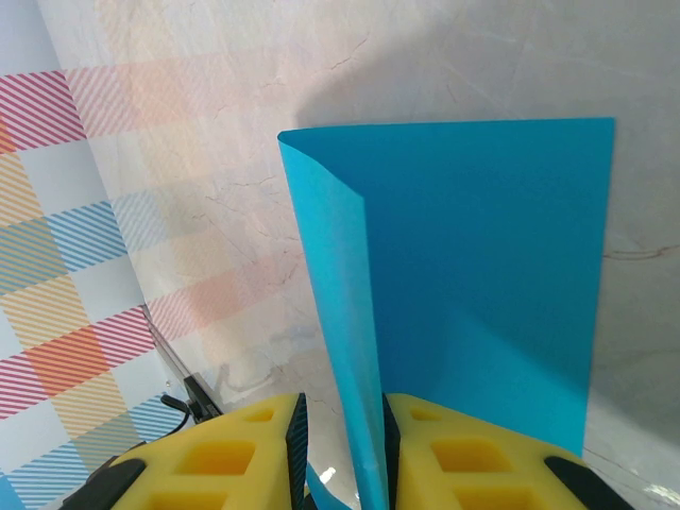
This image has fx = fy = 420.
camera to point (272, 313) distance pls 0.221 m
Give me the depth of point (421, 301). 0.111 m
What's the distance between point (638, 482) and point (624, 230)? 0.056 m
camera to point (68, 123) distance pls 0.541 m
